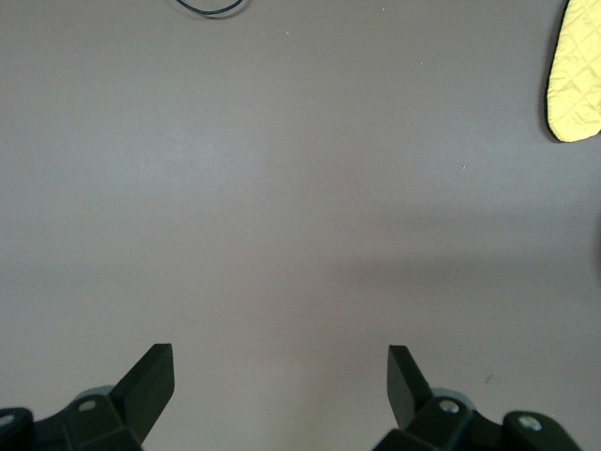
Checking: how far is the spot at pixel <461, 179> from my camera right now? around 0.601 m
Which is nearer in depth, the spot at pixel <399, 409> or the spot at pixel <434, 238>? the spot at pixel <399, 409>
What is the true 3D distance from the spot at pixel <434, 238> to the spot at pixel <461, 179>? around 0.106 m
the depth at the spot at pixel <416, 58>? around 0.578 m
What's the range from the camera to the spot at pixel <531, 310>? around 0.628 m
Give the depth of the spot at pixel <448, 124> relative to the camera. around 0.590 m
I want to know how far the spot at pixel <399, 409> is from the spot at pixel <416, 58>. around 0.581 m
